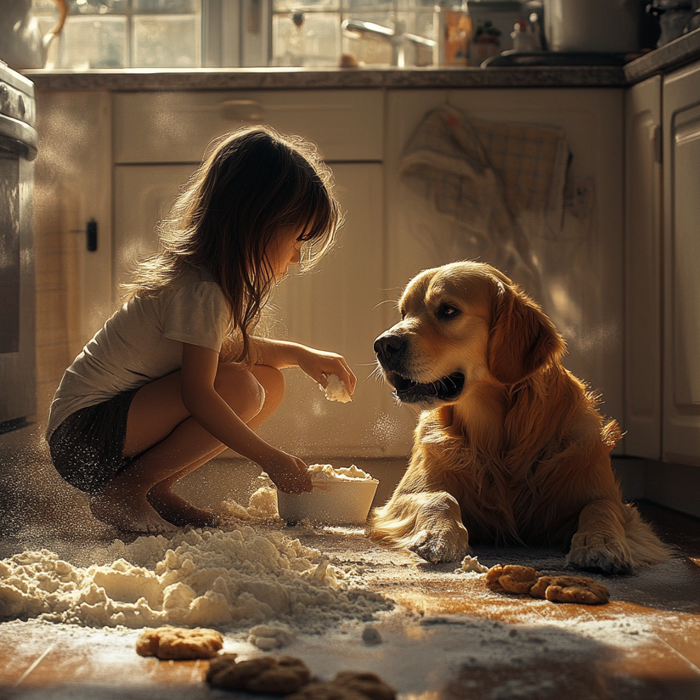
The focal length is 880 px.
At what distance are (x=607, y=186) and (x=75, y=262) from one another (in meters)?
1.56

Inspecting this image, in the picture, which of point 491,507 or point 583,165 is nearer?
point 491,507

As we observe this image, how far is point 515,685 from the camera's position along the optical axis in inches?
38.8

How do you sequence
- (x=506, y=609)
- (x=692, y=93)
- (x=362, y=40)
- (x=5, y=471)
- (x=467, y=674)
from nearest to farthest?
(x=467, y=674) → (x=506, y=609) → (x=5, y=471) → (x=692, y=93) → (x=362, y=40)

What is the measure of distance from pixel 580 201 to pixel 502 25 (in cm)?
78

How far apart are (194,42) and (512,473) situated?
215 centimetres

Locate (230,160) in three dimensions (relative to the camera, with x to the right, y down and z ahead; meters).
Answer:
(-0.26, -0.41, 1.90)

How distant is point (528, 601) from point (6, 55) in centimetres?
228

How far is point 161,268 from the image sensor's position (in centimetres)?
189

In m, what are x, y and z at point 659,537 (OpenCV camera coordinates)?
(0.70, 0.43, 2.02)

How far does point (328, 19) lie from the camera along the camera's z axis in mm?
3208

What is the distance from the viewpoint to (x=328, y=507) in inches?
72.1

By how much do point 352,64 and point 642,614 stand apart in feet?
7.05

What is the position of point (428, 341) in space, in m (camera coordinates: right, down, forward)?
(0.16, -0.02, 1.82)

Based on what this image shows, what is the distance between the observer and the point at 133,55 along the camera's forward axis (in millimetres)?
3210

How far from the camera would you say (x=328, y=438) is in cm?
258

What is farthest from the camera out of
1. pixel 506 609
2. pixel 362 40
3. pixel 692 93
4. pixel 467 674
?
pixel 362 40

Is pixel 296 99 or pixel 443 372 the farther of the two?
pixel 296 99

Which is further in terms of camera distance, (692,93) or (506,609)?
(692,93)

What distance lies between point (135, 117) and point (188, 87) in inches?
7.0

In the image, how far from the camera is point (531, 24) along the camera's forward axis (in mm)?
2912

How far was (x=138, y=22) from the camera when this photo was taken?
3.21 metres

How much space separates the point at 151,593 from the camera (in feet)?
4.19
